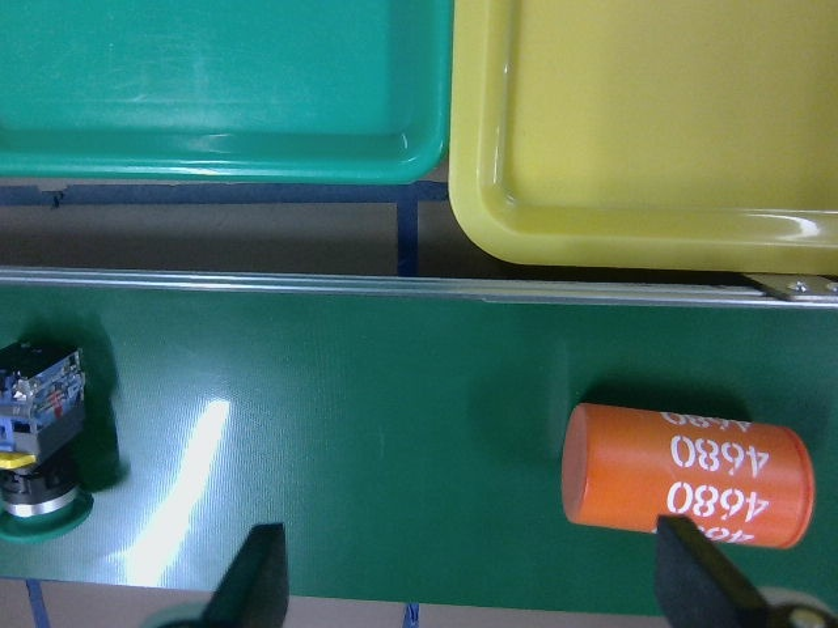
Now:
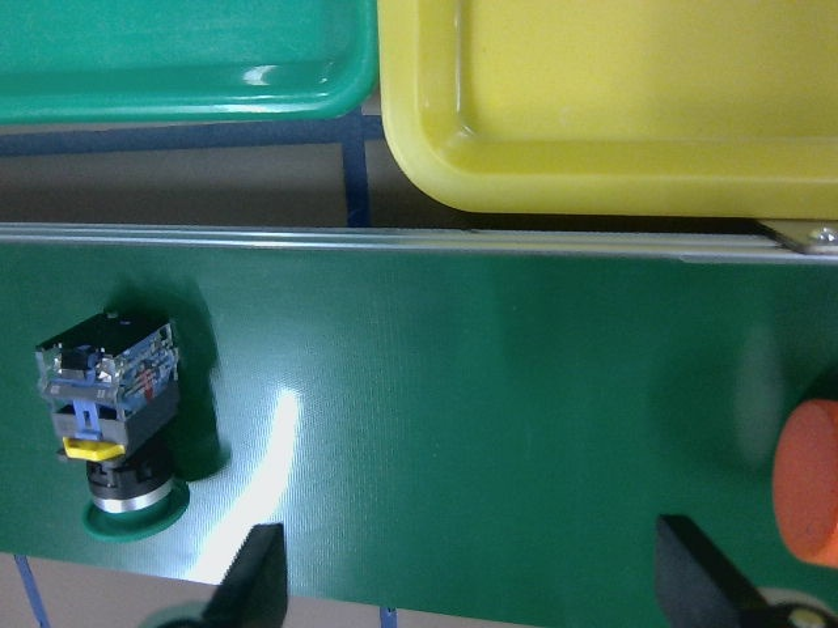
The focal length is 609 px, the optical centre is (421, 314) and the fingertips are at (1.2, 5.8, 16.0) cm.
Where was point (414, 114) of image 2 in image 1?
[475, 183]
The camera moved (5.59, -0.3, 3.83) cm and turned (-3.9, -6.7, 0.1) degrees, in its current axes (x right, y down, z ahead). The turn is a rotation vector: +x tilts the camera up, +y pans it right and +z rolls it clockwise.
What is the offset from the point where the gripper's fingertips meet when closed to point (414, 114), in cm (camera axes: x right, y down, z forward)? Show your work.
Same point in image 1: (475, 183)
Lens distortion: small
Without the rotation = (475, 183) rotated by (3.9, 6.7, -0.1) degrees = (549, 136)
Parallax in x = 549 − 414 = 135 px
Pixels from centre = 549 − 421 = 128 px
Depth = (focal length × move right − pixels from centre × move ahead) / parallax = (609 × 5.59 − 128 × 3.83) / 135 = (3404.31 − 490.24) / 135 = 2914.07 / 135 = 21.6 cm
Right of the camera = (x − centre x) × depth / focal length = (414 − 421) × 21.6 / 609 = -0.2 cm
Down from the camera = (y − centre y) × depth / focal length = (114 − 314) × 21.6 / 609 = -7.1 cm
From the fingertips = (right, down, depth) − fingertips = (-0.2, -7.1, 21.6) − (1.2, 5.8, 16.0) = (-1.4, -12.9, 5.6) cm
If I closed now, would that point be between the fingertips? no
